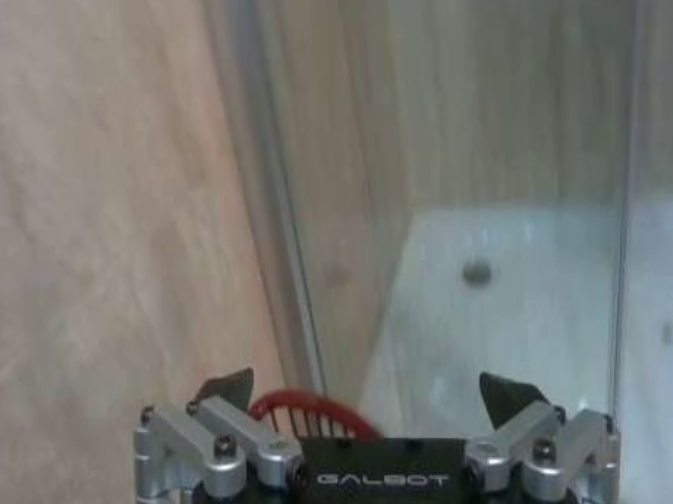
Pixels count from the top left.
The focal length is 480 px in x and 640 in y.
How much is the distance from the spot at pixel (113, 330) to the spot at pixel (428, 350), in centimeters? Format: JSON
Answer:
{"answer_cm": 34.9}
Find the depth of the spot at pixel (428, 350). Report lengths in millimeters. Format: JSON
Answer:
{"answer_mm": 564}
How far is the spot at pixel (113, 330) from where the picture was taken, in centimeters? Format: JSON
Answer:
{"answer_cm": 34.7}
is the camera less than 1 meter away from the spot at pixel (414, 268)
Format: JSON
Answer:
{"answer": true}
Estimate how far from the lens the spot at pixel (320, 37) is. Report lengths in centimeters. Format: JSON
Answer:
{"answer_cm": 47.1}
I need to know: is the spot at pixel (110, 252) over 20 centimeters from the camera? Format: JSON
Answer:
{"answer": true}
